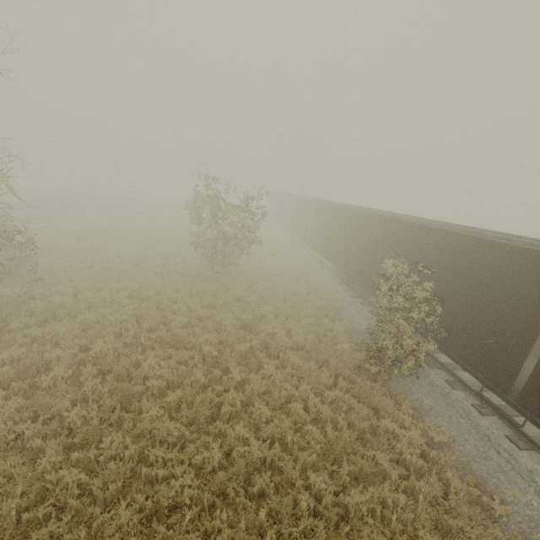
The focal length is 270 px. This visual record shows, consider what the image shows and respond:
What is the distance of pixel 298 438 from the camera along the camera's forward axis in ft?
21.2

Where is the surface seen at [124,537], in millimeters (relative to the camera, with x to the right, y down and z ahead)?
(-2344, 4314, 4348)

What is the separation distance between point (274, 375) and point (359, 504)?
3.49m

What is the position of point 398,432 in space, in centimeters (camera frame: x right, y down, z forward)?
(327, 413, 687)

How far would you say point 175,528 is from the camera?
14.6 feet

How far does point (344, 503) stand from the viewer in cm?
500

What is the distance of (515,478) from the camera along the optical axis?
6090mm

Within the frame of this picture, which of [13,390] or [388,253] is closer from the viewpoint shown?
[13,390]

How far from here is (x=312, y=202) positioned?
2255cm

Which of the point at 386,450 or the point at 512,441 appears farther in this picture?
the point at 512,441

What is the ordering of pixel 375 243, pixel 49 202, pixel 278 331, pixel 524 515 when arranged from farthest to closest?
1. pixel 49 202
2. pixel 375 243
3. pixel 278 331
4. pixel 524 515

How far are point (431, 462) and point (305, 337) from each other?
5.36 meters

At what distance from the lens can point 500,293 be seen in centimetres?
712

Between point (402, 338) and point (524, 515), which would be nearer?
point (524, 515)

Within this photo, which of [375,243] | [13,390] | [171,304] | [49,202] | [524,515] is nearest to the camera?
[524,515]

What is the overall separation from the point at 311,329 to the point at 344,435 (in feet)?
16.8

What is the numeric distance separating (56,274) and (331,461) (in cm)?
1258

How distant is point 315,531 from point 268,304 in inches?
359

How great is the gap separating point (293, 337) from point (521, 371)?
23.4 ft

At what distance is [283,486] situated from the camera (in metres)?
5.56

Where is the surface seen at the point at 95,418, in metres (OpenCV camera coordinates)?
(-3.62, 3.09, 5.61)
